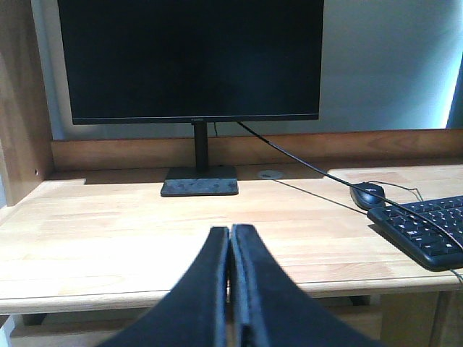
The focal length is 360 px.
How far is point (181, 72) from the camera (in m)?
0.789
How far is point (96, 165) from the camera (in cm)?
95.5
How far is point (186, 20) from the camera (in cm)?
76.0
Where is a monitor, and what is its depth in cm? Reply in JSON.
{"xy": [195, 61], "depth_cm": 78.5}
